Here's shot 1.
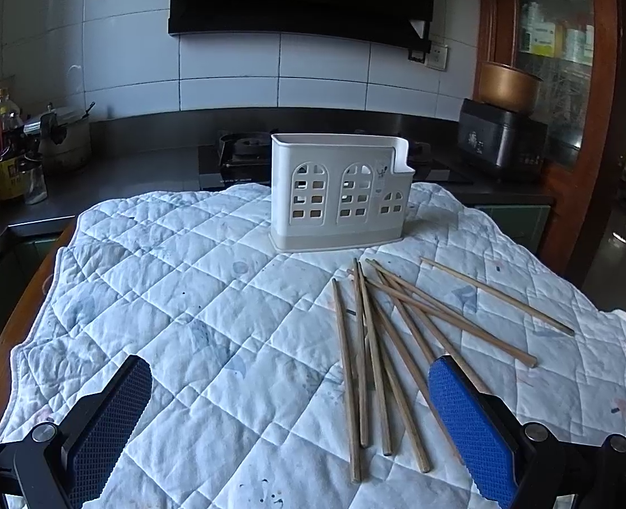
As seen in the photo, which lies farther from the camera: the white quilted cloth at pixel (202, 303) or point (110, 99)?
Point (110, 99).
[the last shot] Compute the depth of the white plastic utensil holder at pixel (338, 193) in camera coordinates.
0.428 m.
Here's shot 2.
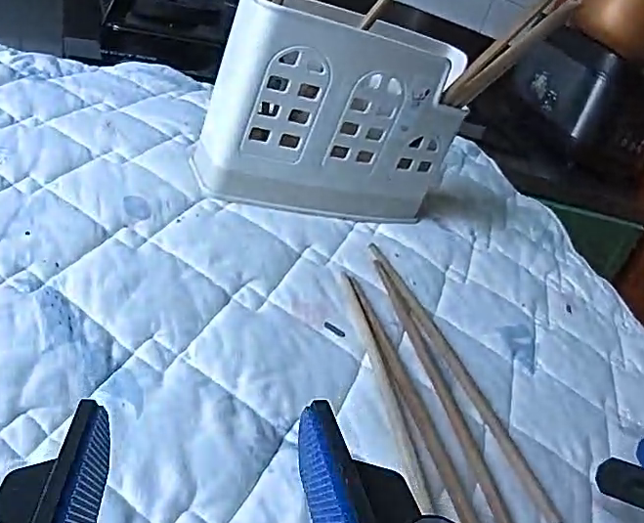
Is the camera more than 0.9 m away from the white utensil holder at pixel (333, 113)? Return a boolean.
False
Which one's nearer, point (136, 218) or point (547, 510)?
Point (547, 510).
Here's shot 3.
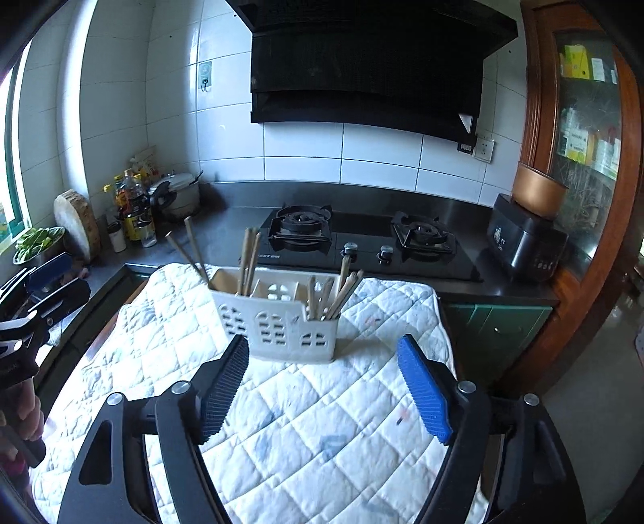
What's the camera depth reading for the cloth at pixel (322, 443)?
0.286 m.
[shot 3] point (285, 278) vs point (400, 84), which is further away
Point (400, 84).
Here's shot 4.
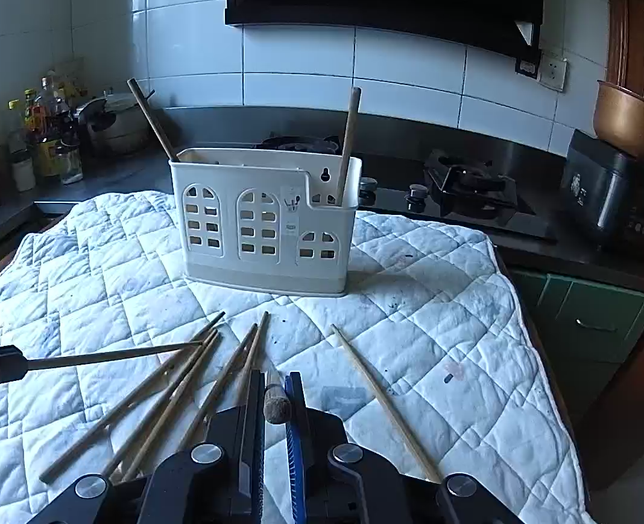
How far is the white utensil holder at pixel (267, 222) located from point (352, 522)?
0.328 m.
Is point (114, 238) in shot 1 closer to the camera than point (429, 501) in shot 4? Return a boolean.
False
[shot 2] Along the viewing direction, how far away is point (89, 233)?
0.329 m.
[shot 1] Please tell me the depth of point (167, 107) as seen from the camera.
0.989 m.
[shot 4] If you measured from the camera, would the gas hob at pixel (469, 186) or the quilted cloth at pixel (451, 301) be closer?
The quilted cloth.
